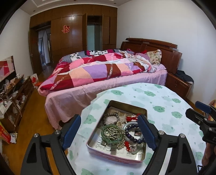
How far back from the lens is the surface at <83, 158>?
A) 0.36 meters B) 1.73 meters C) 0.79 meters D) 0.17 meters
D) 0.17 meters
Between the surface at <67, 57> and the table at <168, 108>, which is further from where the shot was taken?
A) the table at <168, 108> B) the surface at <67, 57>
B) the surface at <67, 57>
is the surface at <128, 155> more distant from the lens than the surface at <81, 31>
A) Yes B) No
B) No
